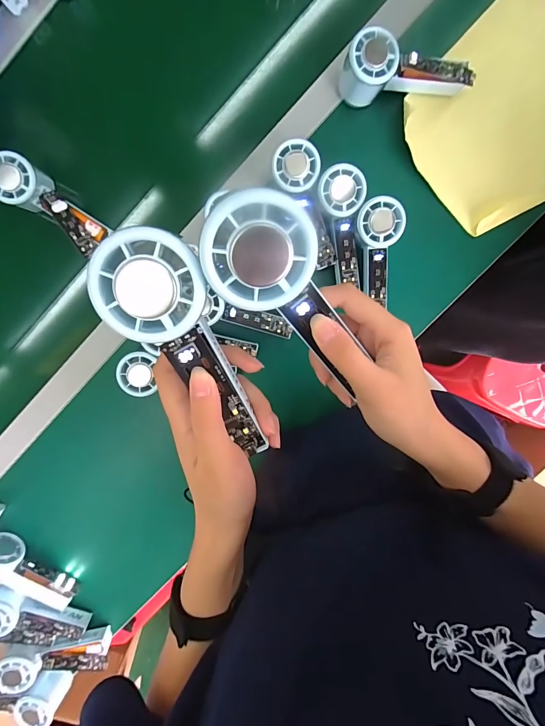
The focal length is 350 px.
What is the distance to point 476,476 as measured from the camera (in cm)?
24.1

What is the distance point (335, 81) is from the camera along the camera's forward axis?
0.451 m

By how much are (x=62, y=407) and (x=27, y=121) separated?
0.447m

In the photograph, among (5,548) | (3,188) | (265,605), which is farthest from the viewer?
(5,548)

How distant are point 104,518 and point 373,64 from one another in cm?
74.5

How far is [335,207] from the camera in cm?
42.9

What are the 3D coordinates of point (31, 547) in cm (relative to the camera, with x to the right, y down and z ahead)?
(-36.8, 28.1, 53.8)

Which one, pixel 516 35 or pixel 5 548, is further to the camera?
pixel 5 548

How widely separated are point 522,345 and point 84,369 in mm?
727

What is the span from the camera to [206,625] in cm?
25.6

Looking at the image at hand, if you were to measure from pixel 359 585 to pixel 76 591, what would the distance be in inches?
20.47

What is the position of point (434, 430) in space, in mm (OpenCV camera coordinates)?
(107, 44, 233)

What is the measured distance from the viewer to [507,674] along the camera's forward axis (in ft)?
0.530

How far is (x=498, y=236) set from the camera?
0.479m

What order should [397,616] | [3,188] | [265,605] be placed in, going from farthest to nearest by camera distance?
[3,188] → [265,605] → [397,616]

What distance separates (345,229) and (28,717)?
2.696ft

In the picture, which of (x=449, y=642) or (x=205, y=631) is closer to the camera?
(x=449, y=642)

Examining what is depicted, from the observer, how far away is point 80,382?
1.734 feet

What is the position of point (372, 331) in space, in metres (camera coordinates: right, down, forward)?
(0.065, -0.021, 0.232)

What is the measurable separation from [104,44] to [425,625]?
0.850 metres

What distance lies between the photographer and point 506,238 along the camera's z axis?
1.572 feet

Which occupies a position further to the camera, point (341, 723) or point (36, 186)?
point (36, 186)

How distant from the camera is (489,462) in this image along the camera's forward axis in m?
0.245
